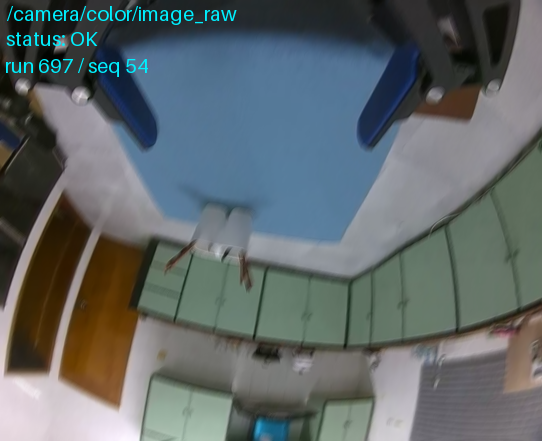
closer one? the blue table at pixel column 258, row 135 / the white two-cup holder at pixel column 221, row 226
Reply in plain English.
Between the blue table at pixel column 258, row 135 and the white two-cup holder at pixel column 221, row 226, the one that comes first in depth is the blue table.
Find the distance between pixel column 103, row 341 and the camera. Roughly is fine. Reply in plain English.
In this image, the depth of pixel column 103, row 341 is roughly 2.1 meters.
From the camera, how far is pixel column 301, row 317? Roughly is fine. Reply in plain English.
Pixel column 301, row 317 sits 2.2 meters from the camera.
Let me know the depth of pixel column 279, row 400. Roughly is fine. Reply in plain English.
Relative to the camera, pixel column 279, row 400 sits at a depth of 2.2 meters.
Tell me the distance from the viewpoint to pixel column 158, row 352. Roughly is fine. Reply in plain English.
Pixel column 158, row 352 has a depth from the camera of 2.2 meters.
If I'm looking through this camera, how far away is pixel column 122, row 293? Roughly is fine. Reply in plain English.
In this image, the depth of pixel column 122, row 293 is roughly 2.4 meters.
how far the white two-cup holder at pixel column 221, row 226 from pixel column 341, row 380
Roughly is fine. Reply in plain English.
The distance from the white two-cup holder at pixel column 221, row 226 to pixel column 341, row 380 is 2.8 meters.
